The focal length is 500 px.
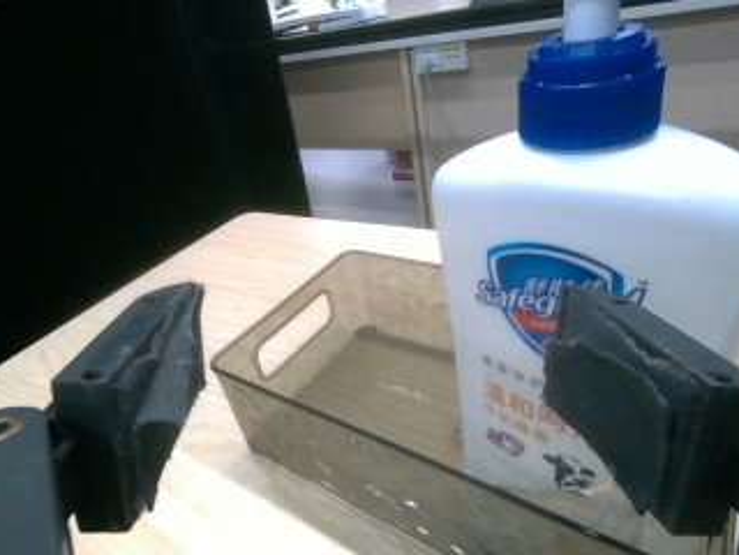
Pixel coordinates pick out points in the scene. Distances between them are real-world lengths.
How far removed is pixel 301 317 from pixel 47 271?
3.513ft

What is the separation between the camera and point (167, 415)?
0.259 ft

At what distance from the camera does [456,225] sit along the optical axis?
0.577 feet

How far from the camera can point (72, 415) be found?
0.064m

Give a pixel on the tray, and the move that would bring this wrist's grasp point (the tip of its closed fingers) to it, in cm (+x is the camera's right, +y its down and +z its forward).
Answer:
(326, 382), offset (-3.4, 7.6, 27.8)

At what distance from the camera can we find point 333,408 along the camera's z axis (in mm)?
366

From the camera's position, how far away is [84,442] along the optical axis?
2.58 inches

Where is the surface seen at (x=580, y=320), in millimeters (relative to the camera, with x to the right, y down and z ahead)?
(38, 8, 94)

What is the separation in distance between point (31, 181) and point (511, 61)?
4.385 ft

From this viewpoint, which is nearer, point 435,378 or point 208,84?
point 435,378

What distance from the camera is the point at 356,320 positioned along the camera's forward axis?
43.4 centimetres

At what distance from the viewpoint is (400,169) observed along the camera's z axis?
2.500 metres

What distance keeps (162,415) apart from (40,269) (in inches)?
54.59

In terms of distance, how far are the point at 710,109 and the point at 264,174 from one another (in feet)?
3.949

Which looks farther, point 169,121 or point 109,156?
point 169,121

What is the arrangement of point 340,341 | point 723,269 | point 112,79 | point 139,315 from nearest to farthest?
point 139,315 → point 723,269 → point 340,341 → point 112,79

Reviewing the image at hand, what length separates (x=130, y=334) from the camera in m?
0.076

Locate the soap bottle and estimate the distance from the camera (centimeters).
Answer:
[606,206], 13.6 centimeters

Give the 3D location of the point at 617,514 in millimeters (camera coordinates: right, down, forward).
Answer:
(90, 86, 189)
